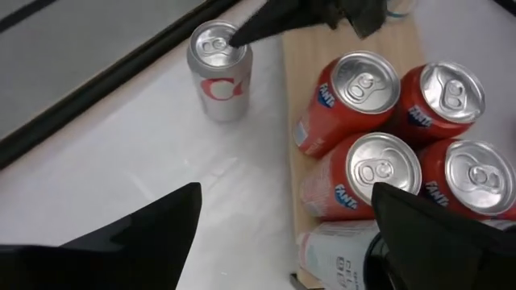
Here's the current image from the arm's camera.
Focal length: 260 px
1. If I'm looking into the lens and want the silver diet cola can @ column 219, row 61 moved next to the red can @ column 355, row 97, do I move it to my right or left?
left
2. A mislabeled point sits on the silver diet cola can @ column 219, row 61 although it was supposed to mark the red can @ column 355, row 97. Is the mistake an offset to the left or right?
left
